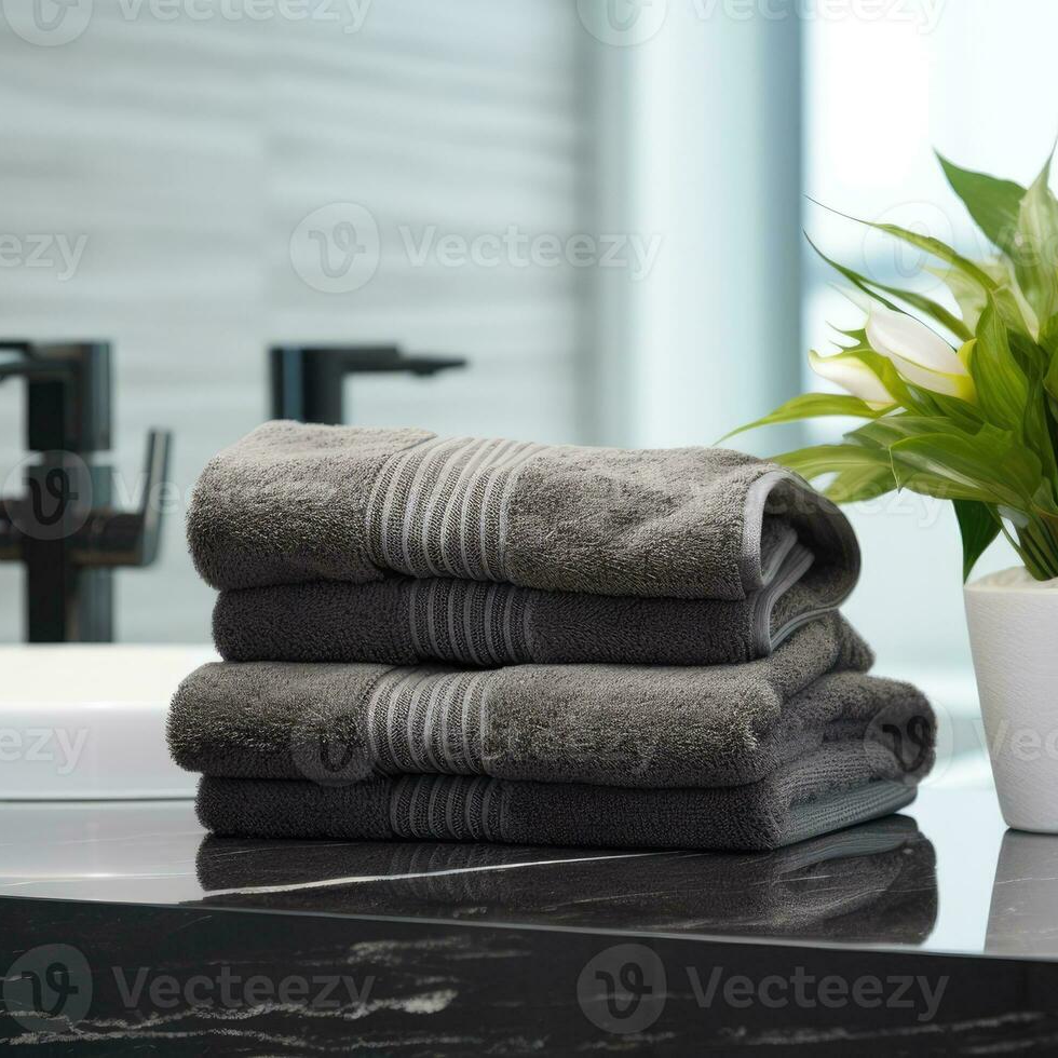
[request] Identify the one closer to the camera: the spot at (816, 262) or the spot at (691, 542).
[reply] Looking at the spot at (816, 262) and the spot at (691, 542), the camera sits closer to the spot at (691, 542).
[request] Can you tell how far the stack of folded gray towels is from the camera?
[reply] The stack of folded gray towels has a depth from the camera of 110.6 centimetres.
[request] How do the spot at (321, 380) and the spot at (342, 731) compare, which is closer to the camera?
[reply] Between the spot at (321, 380) and the spot at (342, 731), the one that comes first in depth is the spot at (342, 731).
[request] How far is the folded towel at (541, 718) from me, looking through this camera?
[reply] The camera is separated from the folded towel at (541, 718) by 107.3 centimetres.
[request] how far apart the stack of folded gray towels at (530, 649) and the folded towel at (541, 718)
[reply] The vector from the stack of folded gray towels at (530, 649) to the folded towel at (541, 718) has a length of 4.4 centimetres.
